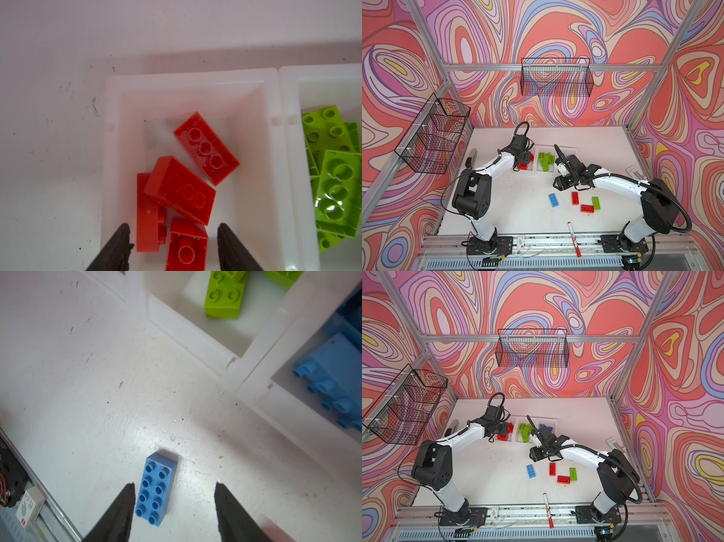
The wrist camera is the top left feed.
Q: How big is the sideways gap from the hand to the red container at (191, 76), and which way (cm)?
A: Best guess: 1.4 centimetres right.
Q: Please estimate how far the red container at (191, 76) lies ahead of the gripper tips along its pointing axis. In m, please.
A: Estimated 0.062 metres.
